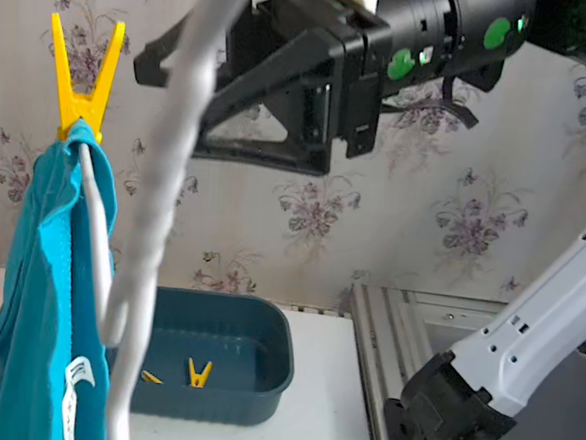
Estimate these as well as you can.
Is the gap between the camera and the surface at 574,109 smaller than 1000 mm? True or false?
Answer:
true
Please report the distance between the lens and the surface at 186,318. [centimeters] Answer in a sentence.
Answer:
In camera coordinates, the surface at 186,318 has a depth of 76.6 cm.
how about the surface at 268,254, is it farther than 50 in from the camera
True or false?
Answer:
false
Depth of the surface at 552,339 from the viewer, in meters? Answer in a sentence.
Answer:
Along the camera's viewing axis, the surface at 552,339 is 0.559 m out.
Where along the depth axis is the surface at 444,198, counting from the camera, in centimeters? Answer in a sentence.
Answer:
Relative to the camera, the surface at 444,198 sits at a depth of 87.7 cm.
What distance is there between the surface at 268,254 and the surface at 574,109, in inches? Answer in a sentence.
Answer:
Measured in 3D, the distance from the surface at 268,254 to the surface at 574,109 is 16.6 in.
